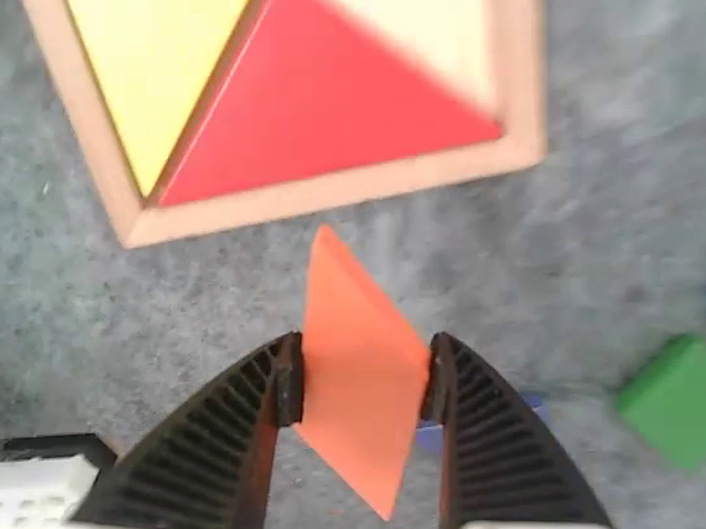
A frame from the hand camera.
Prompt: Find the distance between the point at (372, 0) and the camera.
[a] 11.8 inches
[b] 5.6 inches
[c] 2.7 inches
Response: b

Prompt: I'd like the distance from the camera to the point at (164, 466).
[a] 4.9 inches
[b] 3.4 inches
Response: b

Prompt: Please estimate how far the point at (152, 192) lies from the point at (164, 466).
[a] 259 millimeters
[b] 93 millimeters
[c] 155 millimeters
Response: b

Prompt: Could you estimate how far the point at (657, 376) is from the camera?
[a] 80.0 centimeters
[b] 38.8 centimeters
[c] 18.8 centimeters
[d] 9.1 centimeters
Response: c

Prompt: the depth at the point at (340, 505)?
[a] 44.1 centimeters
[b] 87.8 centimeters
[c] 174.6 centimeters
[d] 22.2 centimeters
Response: d

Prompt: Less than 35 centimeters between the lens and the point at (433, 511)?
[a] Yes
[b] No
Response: a

